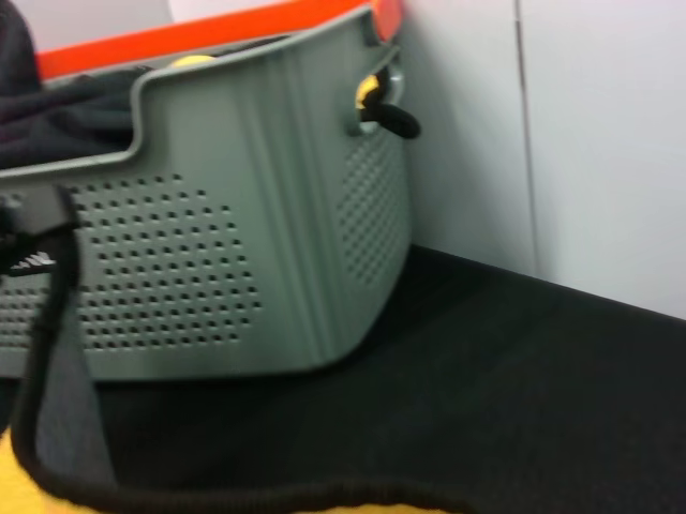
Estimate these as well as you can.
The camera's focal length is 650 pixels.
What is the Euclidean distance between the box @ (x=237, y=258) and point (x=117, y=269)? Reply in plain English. In the real scene, the box @ (x=237, y=258) and point (x=117, y=269) are separated by 7.0 cm, point to point.
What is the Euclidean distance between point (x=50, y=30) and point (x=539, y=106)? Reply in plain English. In the real scene, point (x=50, y=30) and point (x=539, y=106) are separated by 46.1 cm, point to point.
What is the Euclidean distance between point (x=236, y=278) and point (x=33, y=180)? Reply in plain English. In the real scene, point (x=236, y=278) and point (x=33, y=180) are separated by 11.2 cm, point to point.
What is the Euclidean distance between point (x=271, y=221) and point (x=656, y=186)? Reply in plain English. In the real scene, point (x=271, y=221) and point (x=656, y=186) are separated by 23.2 cm, point to point.
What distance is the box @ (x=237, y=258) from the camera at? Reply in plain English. Relative to the camera, the box @ (x=237, y=258) sits at a depth of 35.2 cm.
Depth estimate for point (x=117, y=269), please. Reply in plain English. The distance between the camera and point (x=117, y=269) comes out to 36.5 cm.
